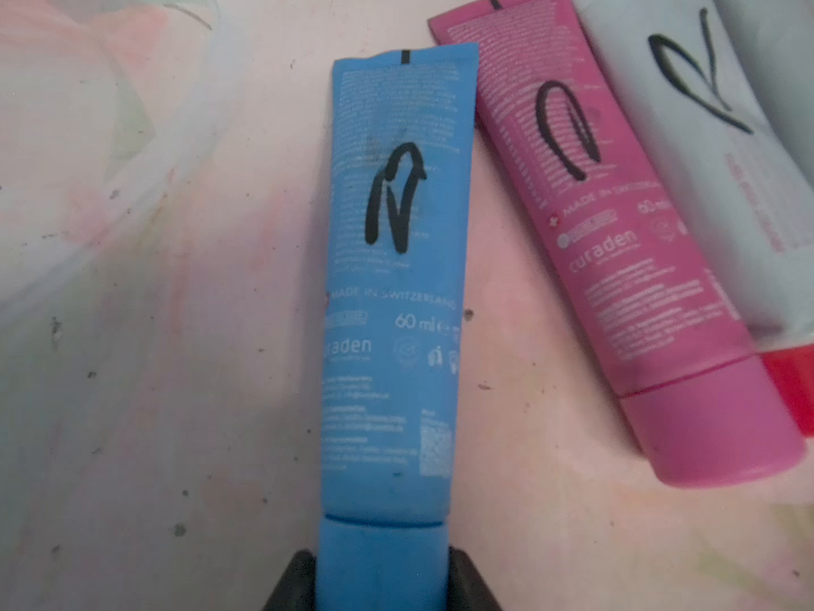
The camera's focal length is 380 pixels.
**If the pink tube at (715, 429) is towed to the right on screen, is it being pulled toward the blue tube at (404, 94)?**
No.

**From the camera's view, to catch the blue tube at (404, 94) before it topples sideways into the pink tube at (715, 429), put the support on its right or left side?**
Right.

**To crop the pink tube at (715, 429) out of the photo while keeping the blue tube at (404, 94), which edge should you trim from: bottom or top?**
Bottom.

